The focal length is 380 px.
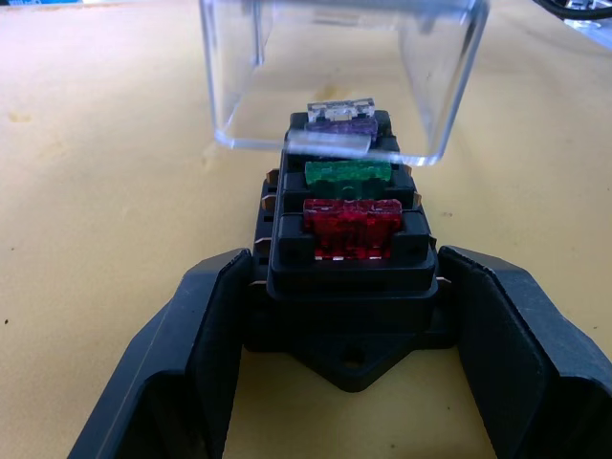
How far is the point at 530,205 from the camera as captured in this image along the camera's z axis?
13.4 cm

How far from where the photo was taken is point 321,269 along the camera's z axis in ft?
0.264

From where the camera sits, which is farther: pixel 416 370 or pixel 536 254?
pixel 536 254

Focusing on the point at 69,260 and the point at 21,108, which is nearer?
the point at 69,260

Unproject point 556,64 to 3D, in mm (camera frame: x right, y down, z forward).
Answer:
(152, -99, 235)

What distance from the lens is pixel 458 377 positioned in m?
0.090

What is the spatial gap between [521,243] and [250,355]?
9.0cm

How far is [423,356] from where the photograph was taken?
9.0 centimetres

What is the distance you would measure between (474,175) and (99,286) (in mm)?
135

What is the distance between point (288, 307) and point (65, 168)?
0.130 meters

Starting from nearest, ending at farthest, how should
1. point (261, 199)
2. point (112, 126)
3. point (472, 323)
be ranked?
1. point (472, 323)
2. point (261, 199)
3. point (112, 126)

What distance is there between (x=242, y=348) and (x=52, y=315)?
0.179 ft

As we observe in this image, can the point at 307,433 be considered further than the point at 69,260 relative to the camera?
No

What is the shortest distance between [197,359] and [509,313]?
0.052 m

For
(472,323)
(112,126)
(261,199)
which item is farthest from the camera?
(112,126)

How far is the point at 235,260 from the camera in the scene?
0.284 feet

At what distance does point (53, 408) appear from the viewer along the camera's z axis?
3.32 inches

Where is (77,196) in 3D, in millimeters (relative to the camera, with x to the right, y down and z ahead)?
(-87, -11, 143)

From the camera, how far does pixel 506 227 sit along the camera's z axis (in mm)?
127

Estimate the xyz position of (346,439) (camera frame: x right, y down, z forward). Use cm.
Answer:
(0.8, 4.6, 8.3)

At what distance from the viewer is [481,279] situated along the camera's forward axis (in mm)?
76

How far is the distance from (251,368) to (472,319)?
51 mm

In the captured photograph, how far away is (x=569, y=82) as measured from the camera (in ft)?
0.705
